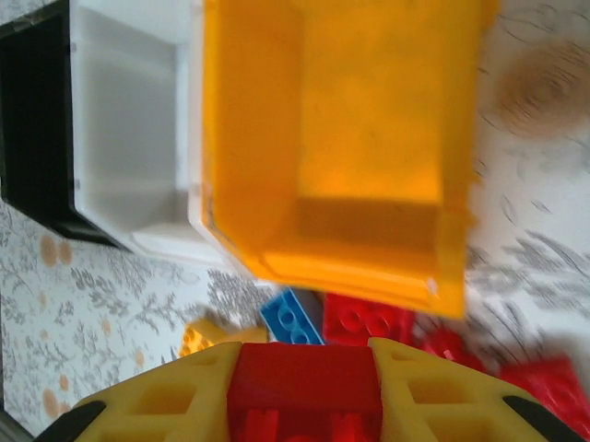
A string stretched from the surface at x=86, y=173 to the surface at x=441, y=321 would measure 0.24 m.
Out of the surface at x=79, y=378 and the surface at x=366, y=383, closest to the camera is the surface at x=366, y=383.
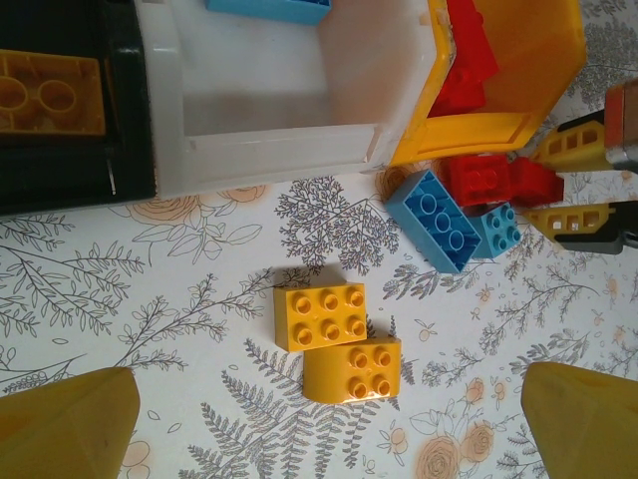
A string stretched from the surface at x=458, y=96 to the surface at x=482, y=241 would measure 0.10 m.
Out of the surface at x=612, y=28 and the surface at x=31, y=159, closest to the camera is the surface at x=31, y=159.
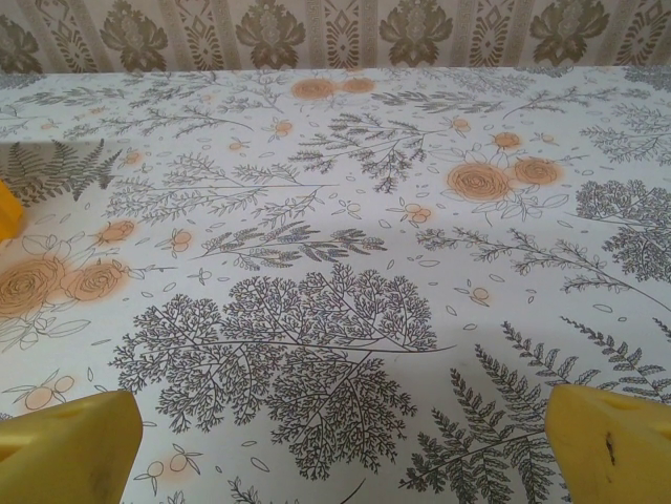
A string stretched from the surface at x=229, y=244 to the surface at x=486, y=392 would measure 0.16 m.
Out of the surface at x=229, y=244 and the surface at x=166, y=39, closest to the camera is the surface at x=229, y=244.
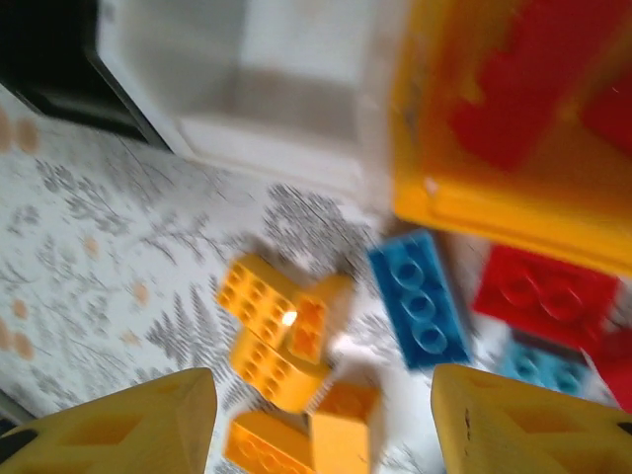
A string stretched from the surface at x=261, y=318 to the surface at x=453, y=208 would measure 0.12 m.
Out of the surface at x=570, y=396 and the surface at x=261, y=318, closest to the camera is the surface at x=570, y=396.
